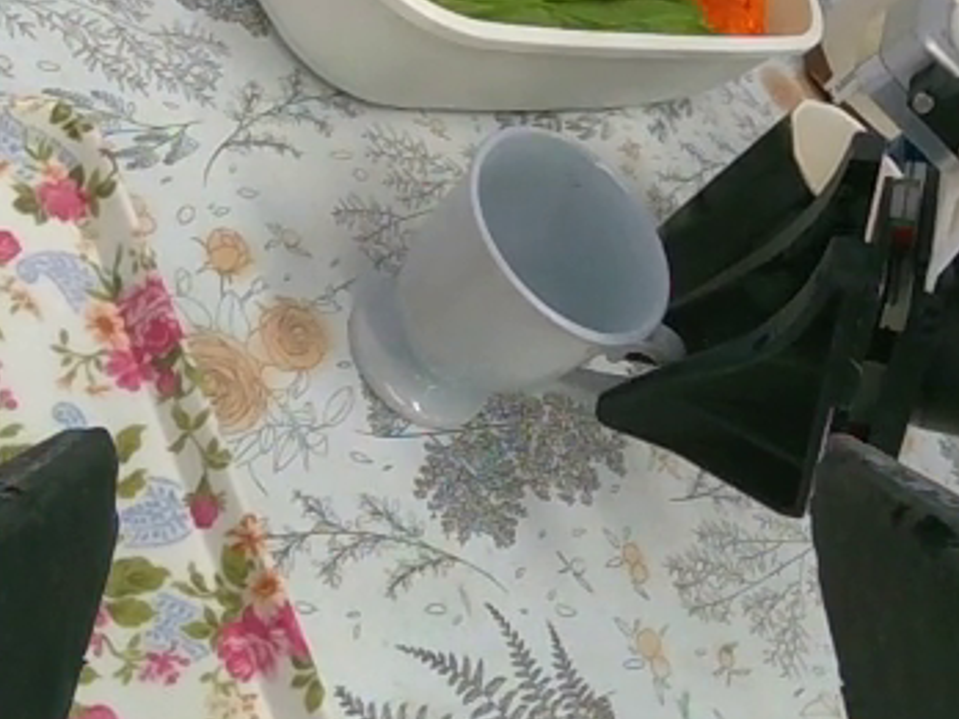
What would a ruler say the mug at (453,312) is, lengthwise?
4.8 inches
